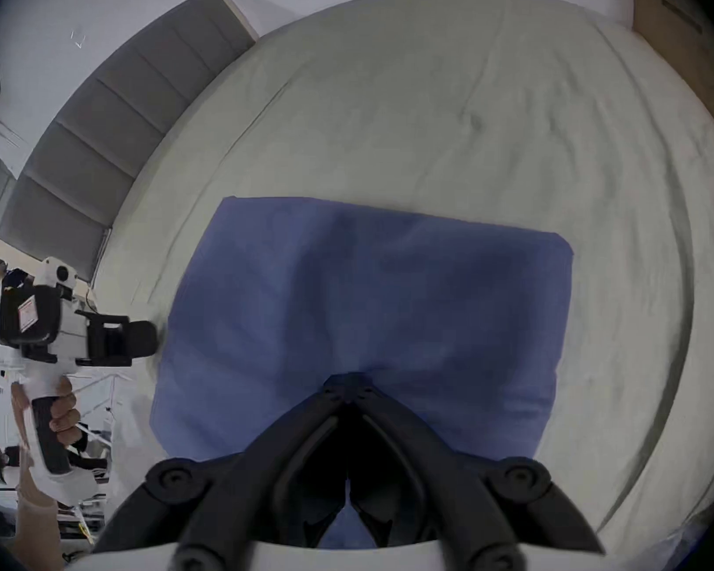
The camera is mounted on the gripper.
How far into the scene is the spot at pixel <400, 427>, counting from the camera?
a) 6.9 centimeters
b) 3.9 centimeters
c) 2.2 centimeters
a
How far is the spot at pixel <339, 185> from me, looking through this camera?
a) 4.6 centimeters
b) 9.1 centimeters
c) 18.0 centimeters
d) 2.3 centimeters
c
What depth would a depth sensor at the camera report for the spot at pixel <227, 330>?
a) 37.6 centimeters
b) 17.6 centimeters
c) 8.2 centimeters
b
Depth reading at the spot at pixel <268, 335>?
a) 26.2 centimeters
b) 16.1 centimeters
b
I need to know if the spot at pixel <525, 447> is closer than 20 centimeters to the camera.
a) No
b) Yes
b
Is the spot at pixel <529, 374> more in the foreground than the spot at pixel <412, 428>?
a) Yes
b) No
b
